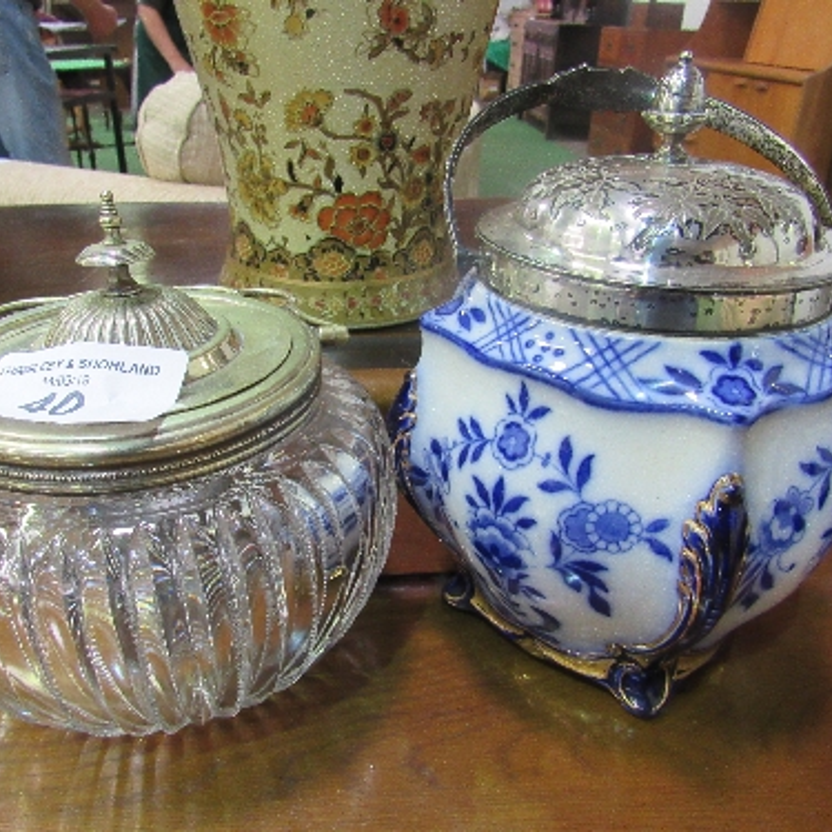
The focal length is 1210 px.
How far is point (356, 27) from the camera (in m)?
0.495
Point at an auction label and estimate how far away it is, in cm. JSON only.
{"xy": [80, 384], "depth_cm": 35.2}
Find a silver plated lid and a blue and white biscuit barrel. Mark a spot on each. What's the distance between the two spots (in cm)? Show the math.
Silver plated lid: at (163, 449), depth ≈ 34.0 cm
Blue and white biscuit barrel: at (640, 398), depth ≈ 35.6 cm
Offset across the image ≈ 13.8 cm
Depth offset = 35.6 - 34.0 = 1.6 cm
Total distance = √(offset across the image² + depth offset²) = √(13.8² + 1.6²) = 13.9 cm
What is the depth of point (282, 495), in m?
0.378
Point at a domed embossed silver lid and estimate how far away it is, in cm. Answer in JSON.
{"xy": [668, 236], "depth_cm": 35.8}
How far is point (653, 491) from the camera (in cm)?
36.3
